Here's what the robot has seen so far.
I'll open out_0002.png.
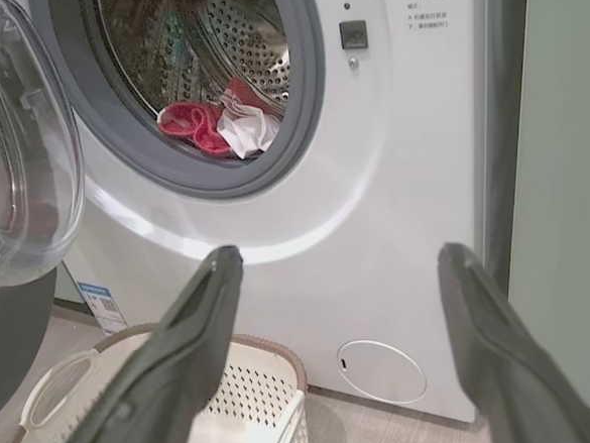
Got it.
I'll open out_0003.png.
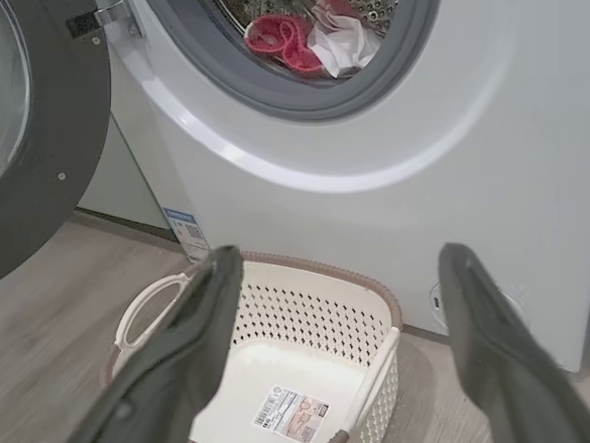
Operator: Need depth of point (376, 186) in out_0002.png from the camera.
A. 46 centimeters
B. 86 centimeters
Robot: A
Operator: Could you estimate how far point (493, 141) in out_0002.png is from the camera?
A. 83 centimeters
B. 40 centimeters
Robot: B
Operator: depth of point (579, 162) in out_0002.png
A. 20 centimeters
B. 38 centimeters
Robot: B
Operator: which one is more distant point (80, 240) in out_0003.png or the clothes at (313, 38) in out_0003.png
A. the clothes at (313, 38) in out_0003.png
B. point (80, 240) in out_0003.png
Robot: B
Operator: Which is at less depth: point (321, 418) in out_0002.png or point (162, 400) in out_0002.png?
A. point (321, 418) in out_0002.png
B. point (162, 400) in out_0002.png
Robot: B
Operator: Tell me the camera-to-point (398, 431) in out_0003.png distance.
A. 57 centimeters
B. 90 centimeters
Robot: A
